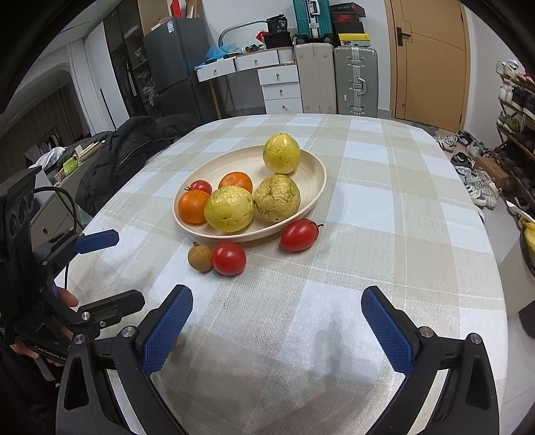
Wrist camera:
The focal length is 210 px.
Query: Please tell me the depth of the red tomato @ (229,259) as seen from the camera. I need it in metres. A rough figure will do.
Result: about 0.19 m
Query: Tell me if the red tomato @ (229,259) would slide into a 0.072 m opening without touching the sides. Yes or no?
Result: yes
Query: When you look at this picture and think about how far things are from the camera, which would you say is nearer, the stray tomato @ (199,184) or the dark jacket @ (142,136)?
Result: the stray tomato
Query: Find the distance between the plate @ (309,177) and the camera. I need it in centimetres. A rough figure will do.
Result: about 30 cm
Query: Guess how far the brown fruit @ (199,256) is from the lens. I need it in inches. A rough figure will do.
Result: about 8 in
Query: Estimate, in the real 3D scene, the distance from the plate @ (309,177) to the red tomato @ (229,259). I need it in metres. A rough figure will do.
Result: about 0.18 m
